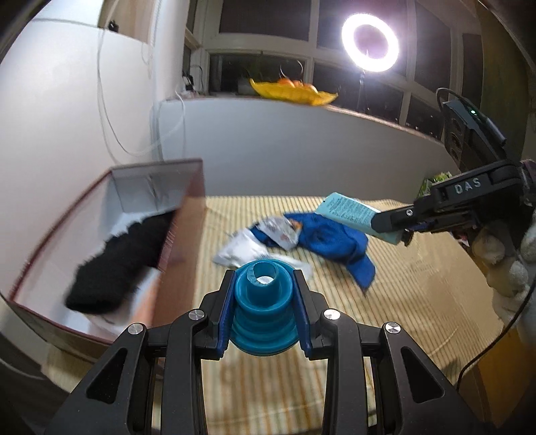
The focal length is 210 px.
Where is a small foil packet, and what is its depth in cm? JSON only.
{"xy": [280, 231], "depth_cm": 30.9}
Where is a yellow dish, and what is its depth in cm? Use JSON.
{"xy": [291, 90], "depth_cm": 52.8}
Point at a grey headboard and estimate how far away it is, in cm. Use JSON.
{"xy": [302, 151], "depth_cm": 65.8}
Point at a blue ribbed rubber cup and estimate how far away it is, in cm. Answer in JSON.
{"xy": [264, 315], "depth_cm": 9.3}
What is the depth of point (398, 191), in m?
0.80
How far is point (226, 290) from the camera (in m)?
0.10
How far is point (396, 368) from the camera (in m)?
0.04
